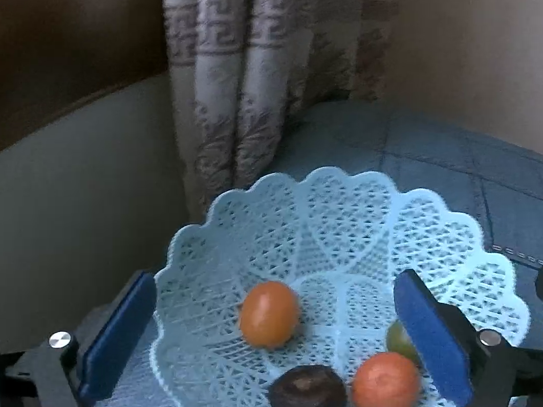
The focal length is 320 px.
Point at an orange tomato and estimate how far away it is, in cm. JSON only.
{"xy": [268, 314], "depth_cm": 16.8}
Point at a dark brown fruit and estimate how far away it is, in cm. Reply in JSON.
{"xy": [308, 393], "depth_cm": 13.2}
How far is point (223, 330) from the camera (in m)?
0.176
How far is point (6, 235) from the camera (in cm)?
16.4
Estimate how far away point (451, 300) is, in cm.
18.3
